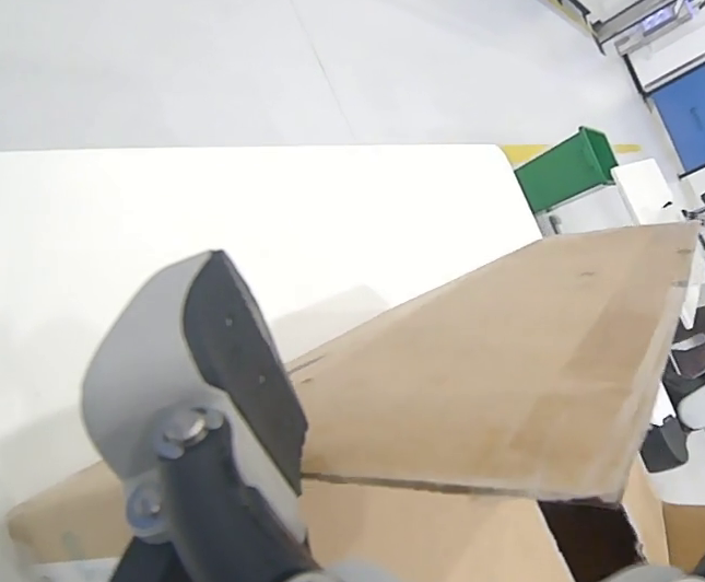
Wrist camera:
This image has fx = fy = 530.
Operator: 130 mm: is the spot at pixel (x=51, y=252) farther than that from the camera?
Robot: Yes
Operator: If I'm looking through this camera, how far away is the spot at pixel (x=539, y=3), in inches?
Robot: 148.8 in
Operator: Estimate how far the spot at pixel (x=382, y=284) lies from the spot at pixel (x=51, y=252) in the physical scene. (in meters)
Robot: 0.251 m
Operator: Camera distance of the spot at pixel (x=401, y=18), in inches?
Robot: 84.4 in
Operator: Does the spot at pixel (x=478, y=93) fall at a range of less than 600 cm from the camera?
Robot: Yes
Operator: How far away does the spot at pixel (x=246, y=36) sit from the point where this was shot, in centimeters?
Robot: 147.4 cm
